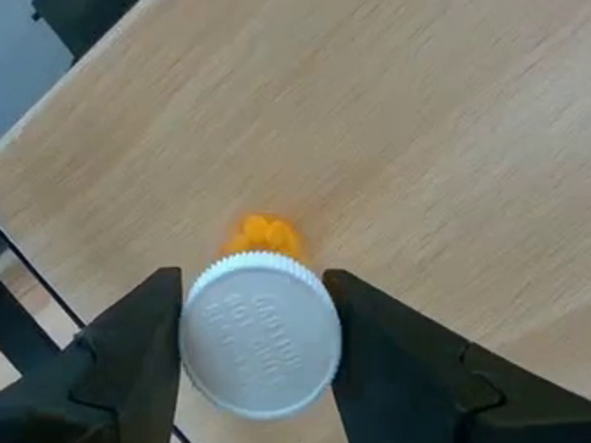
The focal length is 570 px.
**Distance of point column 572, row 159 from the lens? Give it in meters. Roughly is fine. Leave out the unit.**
0.15

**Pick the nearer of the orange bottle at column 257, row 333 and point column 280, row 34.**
orange bottle at column 257, row 333

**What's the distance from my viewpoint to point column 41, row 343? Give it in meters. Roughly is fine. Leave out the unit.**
0.12

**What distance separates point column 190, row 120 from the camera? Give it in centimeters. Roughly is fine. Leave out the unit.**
14

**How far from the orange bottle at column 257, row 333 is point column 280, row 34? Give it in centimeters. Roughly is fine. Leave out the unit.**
8

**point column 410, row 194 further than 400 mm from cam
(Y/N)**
N

